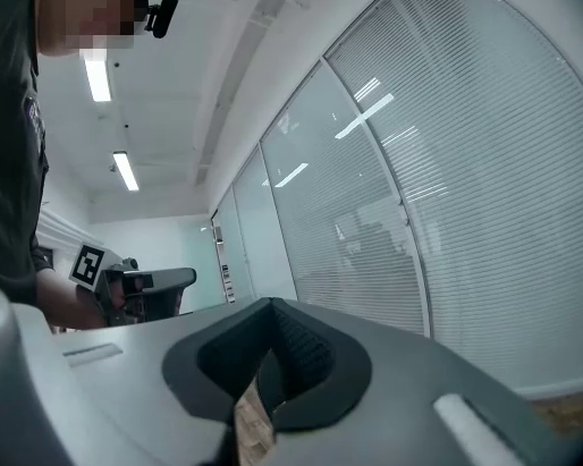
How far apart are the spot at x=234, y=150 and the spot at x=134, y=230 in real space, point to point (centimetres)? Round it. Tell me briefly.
approx 301 cm

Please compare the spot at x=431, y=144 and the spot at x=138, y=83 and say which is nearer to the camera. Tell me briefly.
the spot at x=431, y=144

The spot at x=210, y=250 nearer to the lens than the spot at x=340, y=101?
No

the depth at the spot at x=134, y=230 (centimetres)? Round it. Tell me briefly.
Estimated at 300 cm.

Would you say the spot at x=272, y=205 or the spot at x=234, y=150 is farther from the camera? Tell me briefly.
Looks like the spot at x=234, y=150.

